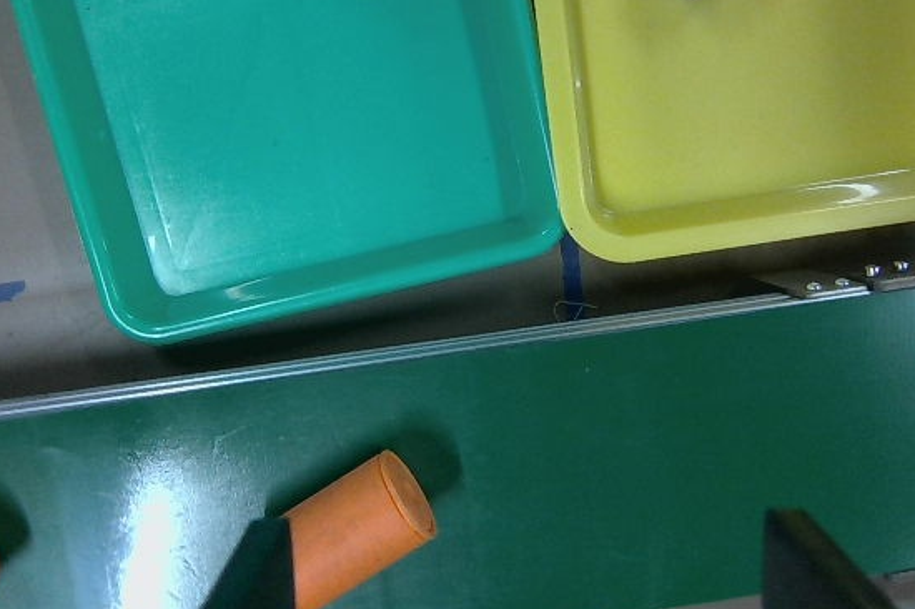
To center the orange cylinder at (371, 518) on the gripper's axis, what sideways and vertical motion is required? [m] Left 0.056 m; down 0.080 m
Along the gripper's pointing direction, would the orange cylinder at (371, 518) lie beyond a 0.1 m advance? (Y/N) Y
